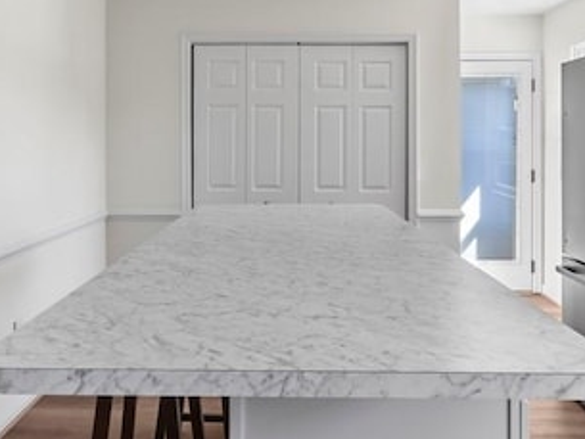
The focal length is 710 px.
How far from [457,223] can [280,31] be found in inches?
70.1

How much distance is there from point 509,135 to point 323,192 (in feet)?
6.60

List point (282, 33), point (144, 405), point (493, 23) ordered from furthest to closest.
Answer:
point (493, 23), point (282, 33), point (144, 405)

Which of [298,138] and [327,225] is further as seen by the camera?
[298,138]

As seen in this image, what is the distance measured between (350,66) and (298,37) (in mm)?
409

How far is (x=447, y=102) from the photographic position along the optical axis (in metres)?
4.75

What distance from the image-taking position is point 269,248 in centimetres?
207

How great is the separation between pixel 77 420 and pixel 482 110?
4089 millimetres

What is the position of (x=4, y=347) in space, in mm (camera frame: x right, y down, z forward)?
(-413, 183, 1036)

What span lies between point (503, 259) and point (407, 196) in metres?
1.68

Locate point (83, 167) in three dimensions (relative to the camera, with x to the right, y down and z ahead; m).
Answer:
(-1.30, -0.33, 4.40)

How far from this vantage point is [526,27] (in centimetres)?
579

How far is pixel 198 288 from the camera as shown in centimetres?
150

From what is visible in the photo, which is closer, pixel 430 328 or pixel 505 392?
pixel 505 392

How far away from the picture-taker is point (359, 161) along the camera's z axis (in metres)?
4.87

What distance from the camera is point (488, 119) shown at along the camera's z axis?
19.6 ft

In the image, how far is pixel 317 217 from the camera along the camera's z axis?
2896 millimetres

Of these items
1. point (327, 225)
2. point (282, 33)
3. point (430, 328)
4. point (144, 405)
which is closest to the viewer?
point (430, 328)

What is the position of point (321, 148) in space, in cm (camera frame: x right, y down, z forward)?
(20, -50, 487)

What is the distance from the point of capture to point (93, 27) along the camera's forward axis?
454cm

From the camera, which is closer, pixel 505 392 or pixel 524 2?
pixel 505 392

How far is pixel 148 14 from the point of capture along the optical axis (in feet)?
15.7

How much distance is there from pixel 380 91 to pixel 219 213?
85.9 inches
